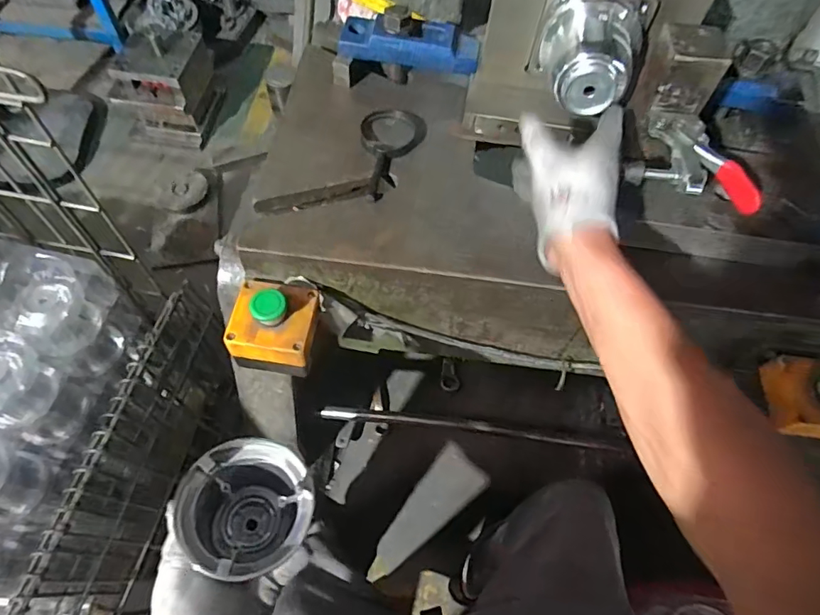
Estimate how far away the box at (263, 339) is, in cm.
50.2
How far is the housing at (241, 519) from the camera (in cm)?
38.1
